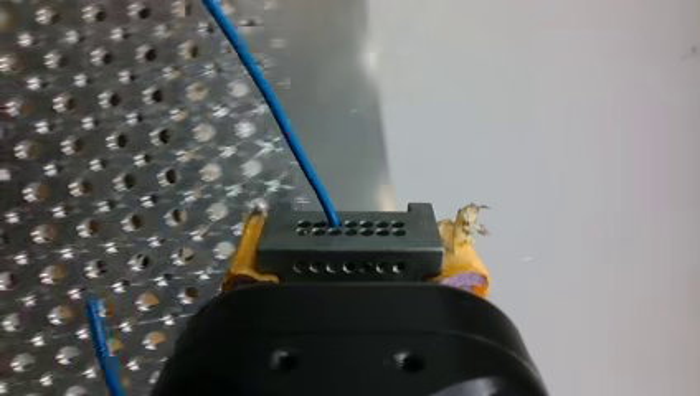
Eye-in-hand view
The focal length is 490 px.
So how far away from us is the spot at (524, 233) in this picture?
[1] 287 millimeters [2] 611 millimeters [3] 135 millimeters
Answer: 1
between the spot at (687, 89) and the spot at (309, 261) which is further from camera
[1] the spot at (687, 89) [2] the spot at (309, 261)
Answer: 1
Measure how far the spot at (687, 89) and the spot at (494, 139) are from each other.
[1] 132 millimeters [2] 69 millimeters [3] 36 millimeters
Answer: 1
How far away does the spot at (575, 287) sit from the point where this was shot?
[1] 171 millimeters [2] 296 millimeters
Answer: 2
